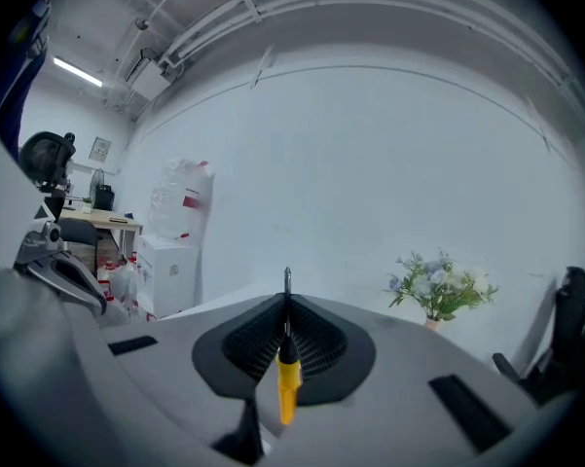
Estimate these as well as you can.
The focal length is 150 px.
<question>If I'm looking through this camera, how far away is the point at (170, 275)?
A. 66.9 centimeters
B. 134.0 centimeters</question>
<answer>A</answer>
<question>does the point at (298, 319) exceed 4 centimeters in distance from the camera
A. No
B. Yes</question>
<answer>B</answer>
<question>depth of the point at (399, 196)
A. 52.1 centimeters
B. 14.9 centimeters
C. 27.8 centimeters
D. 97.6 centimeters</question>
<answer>A</answer>
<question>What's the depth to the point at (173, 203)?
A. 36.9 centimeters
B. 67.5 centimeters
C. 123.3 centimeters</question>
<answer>B</answer>
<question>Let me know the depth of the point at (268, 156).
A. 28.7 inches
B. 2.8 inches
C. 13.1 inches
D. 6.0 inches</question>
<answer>A</answer>
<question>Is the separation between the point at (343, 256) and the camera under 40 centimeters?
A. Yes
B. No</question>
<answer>B</answer>
